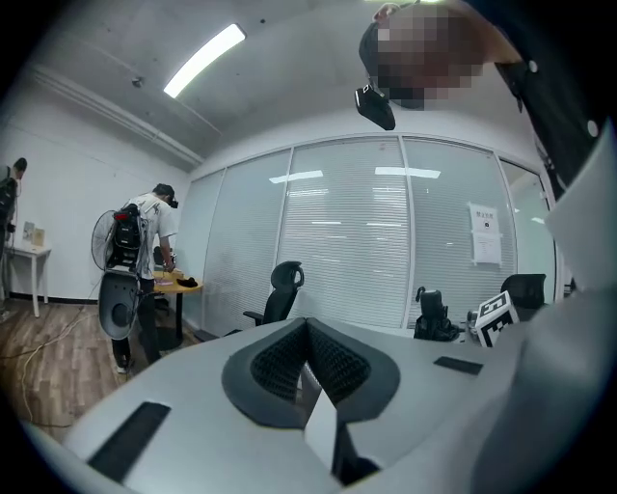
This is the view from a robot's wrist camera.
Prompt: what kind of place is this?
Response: It's an office-like room with a wood-look floor and glass partitions with blinds.

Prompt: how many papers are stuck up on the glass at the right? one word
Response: Two

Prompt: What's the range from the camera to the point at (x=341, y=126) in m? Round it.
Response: 1.2 m

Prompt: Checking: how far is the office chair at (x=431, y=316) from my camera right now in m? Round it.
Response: 0.2 m

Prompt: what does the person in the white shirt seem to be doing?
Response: They're standing at a yellowish table with a pack on their back, seemingly handling something on the tabletop.

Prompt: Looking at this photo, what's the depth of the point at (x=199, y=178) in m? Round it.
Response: 2.0 m

